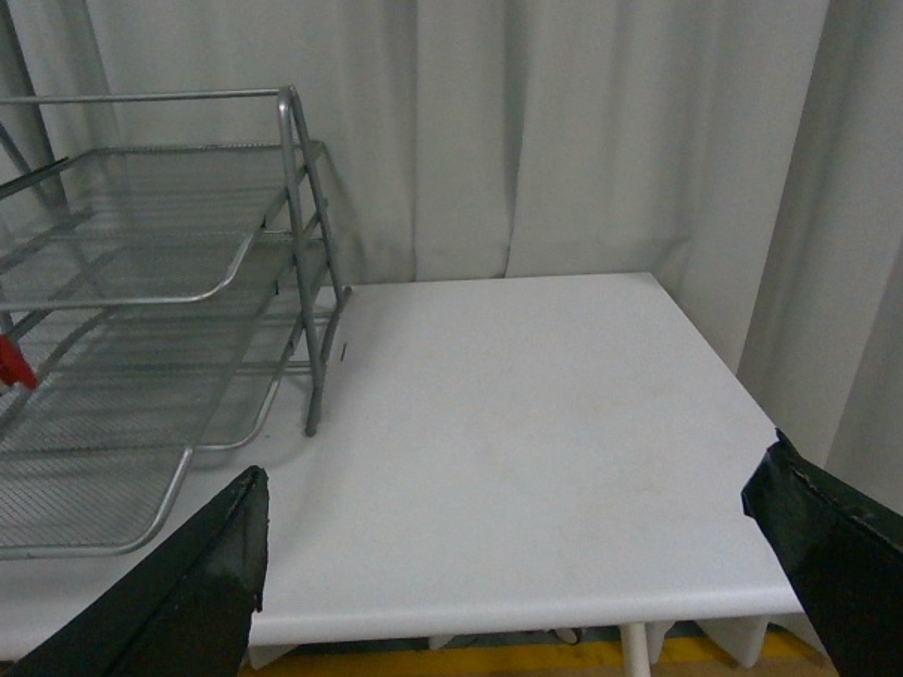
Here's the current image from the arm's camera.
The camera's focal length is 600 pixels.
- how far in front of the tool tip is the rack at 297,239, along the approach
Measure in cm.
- About 41.3 cm along the axis.
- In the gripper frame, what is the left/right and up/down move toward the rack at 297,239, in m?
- Move the gripper 0.133 m to the left and 0.117 m down.
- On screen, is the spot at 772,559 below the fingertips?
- Yes.
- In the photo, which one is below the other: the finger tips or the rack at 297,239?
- In the photo, the finger tips are below the rack at 297,239.
